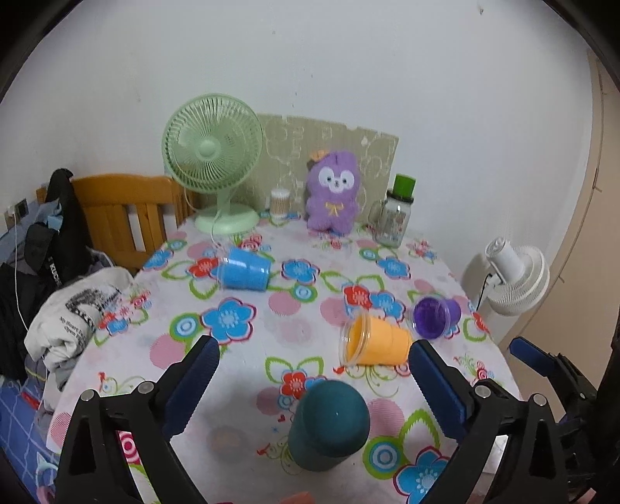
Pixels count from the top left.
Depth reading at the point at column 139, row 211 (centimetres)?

62.6

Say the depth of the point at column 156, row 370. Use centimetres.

24.2

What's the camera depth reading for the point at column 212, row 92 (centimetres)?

47.3

